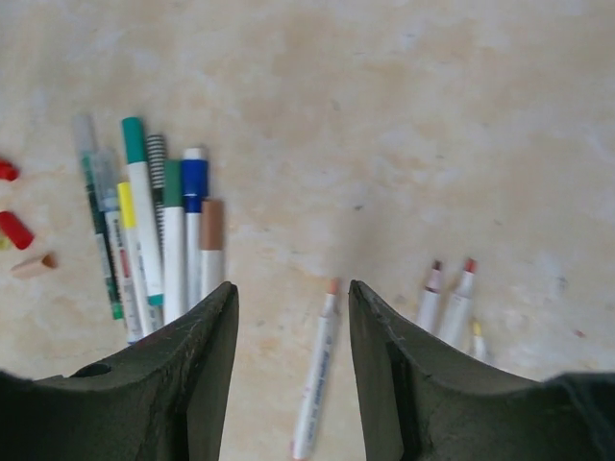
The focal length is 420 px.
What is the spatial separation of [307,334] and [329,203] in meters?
0.080

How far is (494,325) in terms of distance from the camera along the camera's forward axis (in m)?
0.226

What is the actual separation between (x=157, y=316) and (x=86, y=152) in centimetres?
12.2

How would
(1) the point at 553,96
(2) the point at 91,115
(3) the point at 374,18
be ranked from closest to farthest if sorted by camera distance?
(1) the point at 553,96 → (3) the point at 374,18 → (2) the point at 91,115

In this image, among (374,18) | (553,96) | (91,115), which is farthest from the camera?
(91,115)

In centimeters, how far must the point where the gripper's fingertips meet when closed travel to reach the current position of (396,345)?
6.5

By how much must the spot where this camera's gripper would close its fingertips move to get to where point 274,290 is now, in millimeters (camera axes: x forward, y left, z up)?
(107, 16, -15)

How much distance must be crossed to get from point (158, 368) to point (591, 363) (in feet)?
0.754

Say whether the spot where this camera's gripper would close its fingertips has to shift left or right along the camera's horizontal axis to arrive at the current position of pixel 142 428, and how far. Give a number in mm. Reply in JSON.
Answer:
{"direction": "left", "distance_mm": 18}

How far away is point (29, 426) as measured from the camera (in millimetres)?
38

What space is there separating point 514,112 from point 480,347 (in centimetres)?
12.8

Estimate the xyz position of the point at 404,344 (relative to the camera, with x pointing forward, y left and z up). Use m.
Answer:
(0.089, -0.021, -0.025)

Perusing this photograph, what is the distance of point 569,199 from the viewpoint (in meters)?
0.217

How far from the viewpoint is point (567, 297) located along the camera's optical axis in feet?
0.714

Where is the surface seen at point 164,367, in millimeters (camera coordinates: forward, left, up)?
(74, 26, -24)

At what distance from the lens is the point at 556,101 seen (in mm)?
219

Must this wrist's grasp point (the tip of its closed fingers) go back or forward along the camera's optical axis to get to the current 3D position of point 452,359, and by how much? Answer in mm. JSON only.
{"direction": "back", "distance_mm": 68}

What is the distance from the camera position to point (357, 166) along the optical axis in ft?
0.799

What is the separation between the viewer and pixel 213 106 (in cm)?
26.5

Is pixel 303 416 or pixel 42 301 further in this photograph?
pixel 42 301

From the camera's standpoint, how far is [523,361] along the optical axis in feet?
0.730

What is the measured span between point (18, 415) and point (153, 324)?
0.807 ft

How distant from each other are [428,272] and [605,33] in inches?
6.04

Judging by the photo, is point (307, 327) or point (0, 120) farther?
point (0, 120)

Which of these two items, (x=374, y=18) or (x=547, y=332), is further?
(x=374, y=18)

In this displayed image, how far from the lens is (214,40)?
26.5 cm

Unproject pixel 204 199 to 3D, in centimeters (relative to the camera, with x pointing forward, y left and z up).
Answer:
(26.2, 6.5, 2.0)
